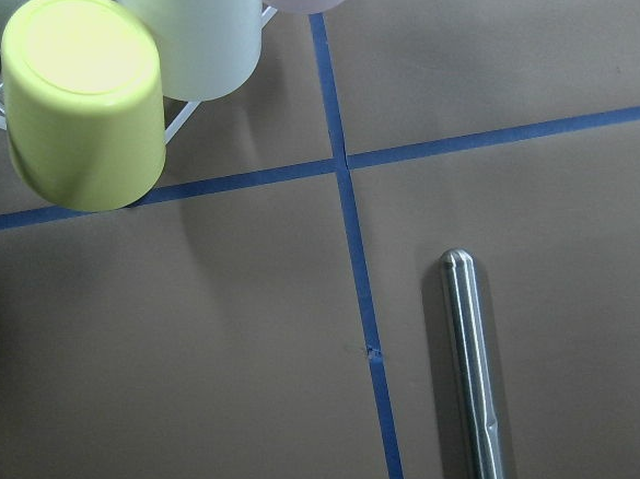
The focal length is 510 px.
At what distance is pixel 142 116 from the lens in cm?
21.3

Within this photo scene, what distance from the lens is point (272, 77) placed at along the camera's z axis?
1.146ft

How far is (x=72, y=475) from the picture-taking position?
34.3cm

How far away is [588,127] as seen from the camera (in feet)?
1.170

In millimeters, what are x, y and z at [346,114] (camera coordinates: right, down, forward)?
(18, -86, 351)

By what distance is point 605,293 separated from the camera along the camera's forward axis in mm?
356

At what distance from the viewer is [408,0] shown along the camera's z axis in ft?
1.157

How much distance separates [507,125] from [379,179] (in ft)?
0.319

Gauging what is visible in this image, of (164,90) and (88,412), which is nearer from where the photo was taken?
(164,90)

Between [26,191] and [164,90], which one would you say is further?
[26,191]

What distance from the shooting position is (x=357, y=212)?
35.1 centimetres

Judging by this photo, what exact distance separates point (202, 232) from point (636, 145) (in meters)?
0.308

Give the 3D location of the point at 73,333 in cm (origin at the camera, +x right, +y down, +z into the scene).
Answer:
(-16.7, 6.3, 34.3)

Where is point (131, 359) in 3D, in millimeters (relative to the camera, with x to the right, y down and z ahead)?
(-128, 81, 345)

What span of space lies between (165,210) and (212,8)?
6.63 inches

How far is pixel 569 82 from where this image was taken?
0.356 m

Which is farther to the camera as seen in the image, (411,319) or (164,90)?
(411,319)

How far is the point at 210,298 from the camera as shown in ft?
1.138

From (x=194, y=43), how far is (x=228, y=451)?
10.30 inches

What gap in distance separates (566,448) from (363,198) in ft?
0.743
